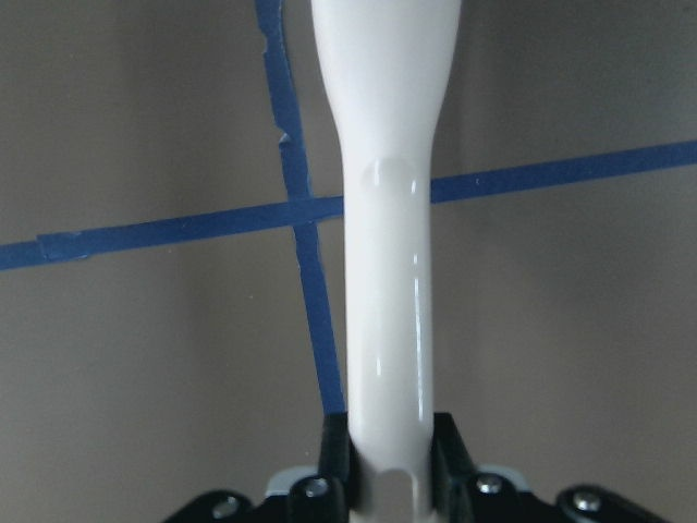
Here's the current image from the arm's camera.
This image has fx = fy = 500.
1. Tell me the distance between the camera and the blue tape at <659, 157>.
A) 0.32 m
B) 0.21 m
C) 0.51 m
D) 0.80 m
B)
